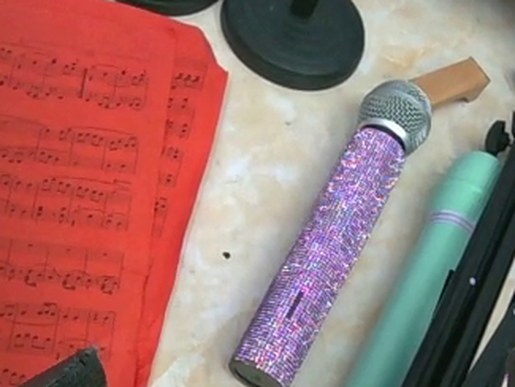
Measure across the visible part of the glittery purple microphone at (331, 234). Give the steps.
True size ≈ 3.8 cm
Edge pixels: (306, 222), (361, 250)
Size in pixels = √((361 - 306)² + (250 - 222)²) = 62 px
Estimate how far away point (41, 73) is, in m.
0.426
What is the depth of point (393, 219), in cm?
47.4
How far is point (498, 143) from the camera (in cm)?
49.9
